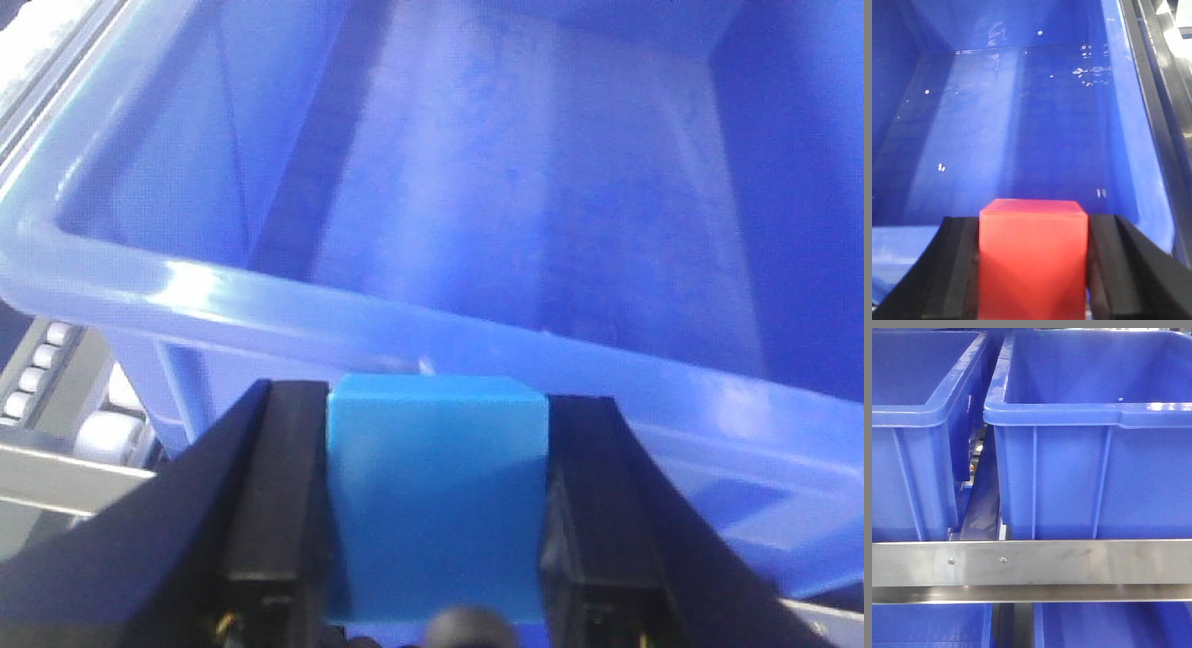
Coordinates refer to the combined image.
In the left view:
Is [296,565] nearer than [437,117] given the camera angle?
Yes

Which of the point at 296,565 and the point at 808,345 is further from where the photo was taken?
the point at 808,345

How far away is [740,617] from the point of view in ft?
0.215

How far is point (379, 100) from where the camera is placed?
1.585 ft

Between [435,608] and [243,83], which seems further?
[243,83]

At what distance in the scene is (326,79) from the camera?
1.589 feet

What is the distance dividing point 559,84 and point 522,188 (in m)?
0.129

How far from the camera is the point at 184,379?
0.758 feet

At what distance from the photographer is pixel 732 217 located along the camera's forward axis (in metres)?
0.475

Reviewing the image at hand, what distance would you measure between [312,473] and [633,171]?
1.459ft

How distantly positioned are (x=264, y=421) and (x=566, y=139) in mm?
435

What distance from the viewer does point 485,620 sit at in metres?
0.107

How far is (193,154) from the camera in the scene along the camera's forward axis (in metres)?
0.266

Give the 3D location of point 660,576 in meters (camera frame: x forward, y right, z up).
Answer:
(0.074, 0.027, -0.031)

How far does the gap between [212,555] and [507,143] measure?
43.7cm

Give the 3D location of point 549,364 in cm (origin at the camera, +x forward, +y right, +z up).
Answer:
(17.9, 3.6, -1.9)

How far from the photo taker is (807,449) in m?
0.178

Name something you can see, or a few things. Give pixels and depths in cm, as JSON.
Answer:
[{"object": "dark-blue plastic bin", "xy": [201, 290], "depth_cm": 17.4}, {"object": "light blue block", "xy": [435, 493], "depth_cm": 10.2}]
